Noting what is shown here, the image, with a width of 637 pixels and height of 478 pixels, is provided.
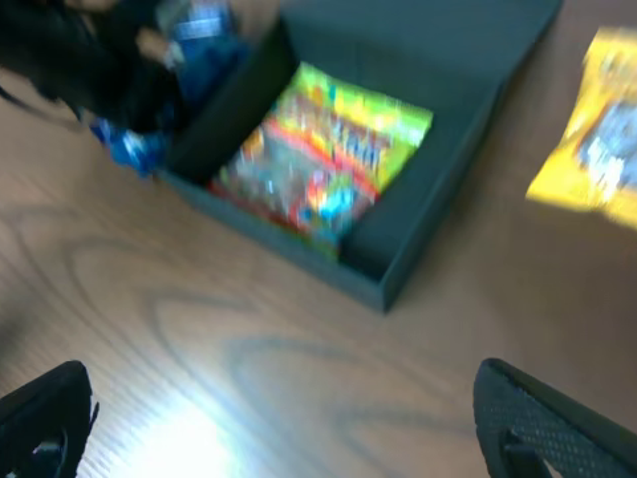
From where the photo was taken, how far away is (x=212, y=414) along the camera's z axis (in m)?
0.34

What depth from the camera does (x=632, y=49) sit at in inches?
14.74

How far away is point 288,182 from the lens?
37.6cm

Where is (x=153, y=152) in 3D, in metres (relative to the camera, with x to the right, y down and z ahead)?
(-0.158, -0.083, 0.397)

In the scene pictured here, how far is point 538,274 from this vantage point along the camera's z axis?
13.38 inches

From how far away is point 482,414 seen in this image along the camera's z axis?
0.303 ft

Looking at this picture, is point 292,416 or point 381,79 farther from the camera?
point 381,79

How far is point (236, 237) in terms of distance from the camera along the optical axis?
38.7 centimetres

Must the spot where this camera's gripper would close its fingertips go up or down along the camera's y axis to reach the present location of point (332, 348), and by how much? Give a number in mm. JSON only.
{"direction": "down", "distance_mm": 52}

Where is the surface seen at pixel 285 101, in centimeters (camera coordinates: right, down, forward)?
(-3.2, -13.3, 41.3)

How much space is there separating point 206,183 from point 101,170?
145 millimetres

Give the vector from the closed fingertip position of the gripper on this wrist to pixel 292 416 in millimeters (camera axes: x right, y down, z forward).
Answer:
(-11, 101, 233)

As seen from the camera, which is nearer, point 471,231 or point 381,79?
point 471,231

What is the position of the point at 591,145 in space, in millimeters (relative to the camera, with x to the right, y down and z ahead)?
(204, -71, 343)

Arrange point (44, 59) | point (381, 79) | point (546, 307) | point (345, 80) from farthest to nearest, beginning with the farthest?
point (345, 80) → point (381, 79) → point (546, 307) → point (44, 59)

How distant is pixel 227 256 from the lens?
0.38 metres

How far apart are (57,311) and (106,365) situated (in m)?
0.08

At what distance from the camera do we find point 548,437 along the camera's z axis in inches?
2.75

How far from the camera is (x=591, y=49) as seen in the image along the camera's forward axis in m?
0.38

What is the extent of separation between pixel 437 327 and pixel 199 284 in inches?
7.92

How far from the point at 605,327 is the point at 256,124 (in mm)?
324

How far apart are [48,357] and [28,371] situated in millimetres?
23

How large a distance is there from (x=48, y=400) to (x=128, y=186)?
0.39m

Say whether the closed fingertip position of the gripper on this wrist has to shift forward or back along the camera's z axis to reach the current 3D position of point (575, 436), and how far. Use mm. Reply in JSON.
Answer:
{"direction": "back", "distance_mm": 28}

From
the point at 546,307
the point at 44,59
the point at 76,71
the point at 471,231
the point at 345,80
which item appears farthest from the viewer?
the point at 345,80

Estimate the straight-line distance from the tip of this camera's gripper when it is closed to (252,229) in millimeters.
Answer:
239
